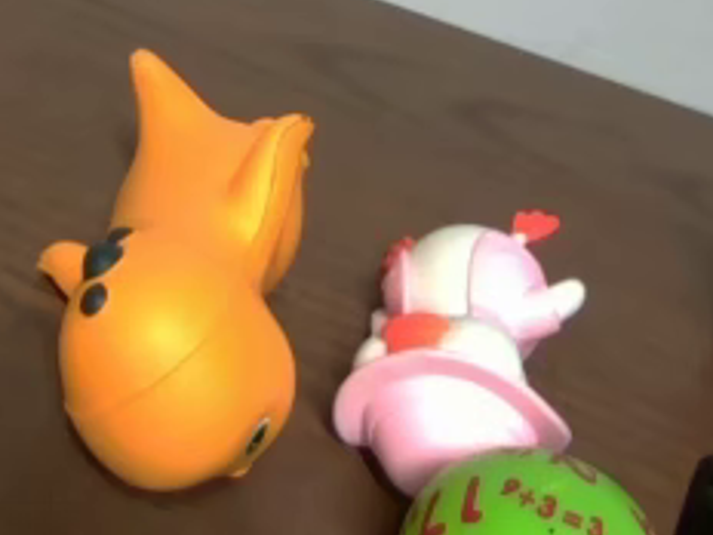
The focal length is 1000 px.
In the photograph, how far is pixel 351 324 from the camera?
375mm

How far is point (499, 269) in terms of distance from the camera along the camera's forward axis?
13.59 inches

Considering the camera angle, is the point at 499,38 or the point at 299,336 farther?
the point at 499,38

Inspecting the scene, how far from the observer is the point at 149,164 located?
0.31 meters

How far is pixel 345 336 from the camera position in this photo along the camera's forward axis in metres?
0.37

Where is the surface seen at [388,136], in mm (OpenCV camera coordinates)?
(14, -63, 487)

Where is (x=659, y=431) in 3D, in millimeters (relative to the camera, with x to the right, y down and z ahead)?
(106, 58, 391)

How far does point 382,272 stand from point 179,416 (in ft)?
0.54

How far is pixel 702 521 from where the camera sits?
0.327 ft

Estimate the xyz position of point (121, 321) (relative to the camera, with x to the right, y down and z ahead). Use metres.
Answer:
(-0.060, 0.014, 0.251)

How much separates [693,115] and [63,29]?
1.237 ft

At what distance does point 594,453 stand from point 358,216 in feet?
0.43

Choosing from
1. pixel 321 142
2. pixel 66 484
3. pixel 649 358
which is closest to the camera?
pixel 66 484

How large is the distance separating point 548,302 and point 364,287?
0.255 feet

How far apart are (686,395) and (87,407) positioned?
24.9 cm

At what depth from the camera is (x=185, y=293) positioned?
0.849 feet

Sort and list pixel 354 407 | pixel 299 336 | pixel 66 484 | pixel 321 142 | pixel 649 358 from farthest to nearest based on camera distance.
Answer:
pixel 321 142, pixel 649 358, pixel 299 336, pixel 354 407, pixel 66 484

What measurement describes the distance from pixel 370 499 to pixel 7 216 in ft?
0.53

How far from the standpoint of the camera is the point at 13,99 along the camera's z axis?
0.40 m

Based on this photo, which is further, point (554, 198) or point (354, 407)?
point (554, 198)

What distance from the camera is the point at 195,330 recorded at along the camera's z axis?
10.08 inches

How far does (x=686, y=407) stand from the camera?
1.340 ft
